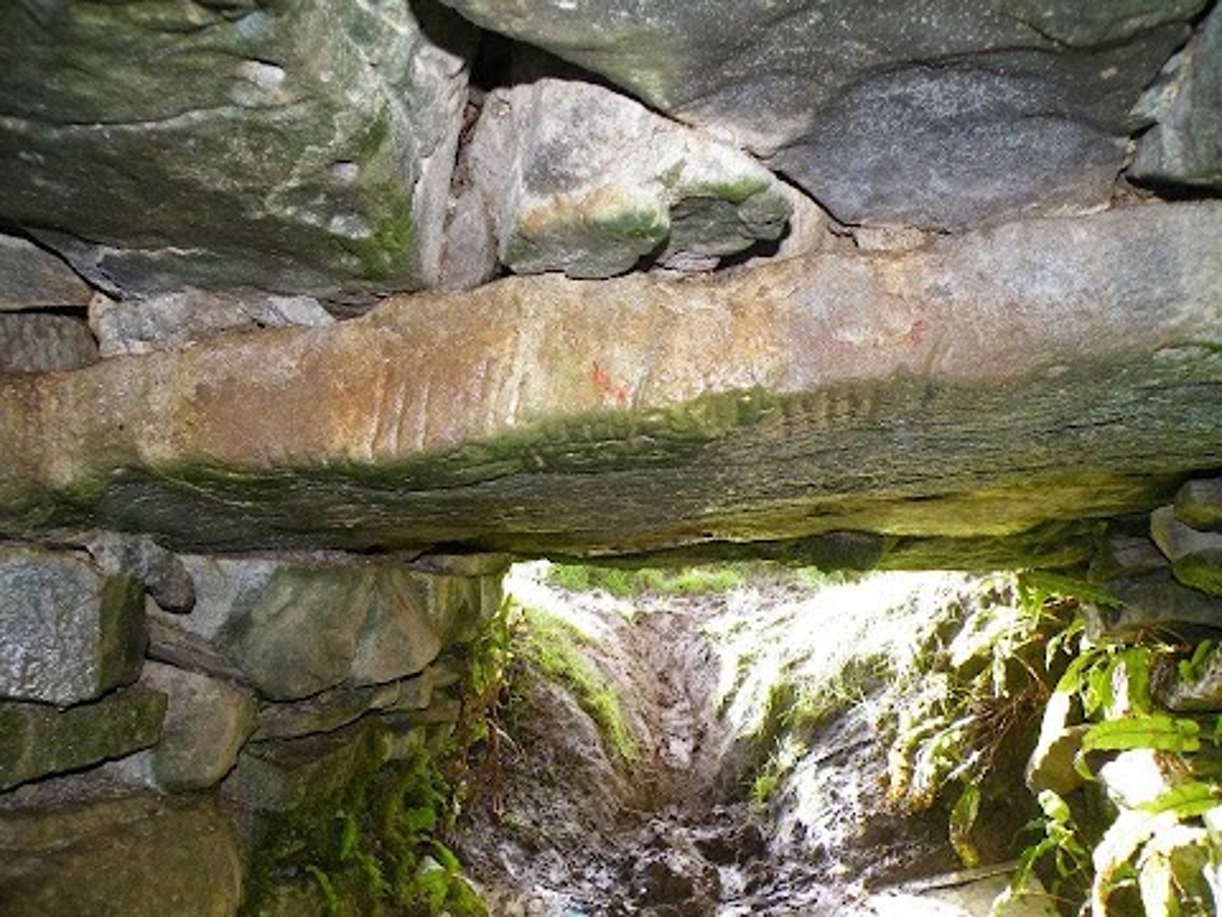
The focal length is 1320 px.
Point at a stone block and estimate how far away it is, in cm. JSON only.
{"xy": [327, 620], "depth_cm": 165.6}
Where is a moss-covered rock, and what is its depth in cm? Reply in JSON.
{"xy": [612, 184], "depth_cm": 106.0}
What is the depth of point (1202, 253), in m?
1.028
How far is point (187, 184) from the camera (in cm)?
106.7
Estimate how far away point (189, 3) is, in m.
0.925
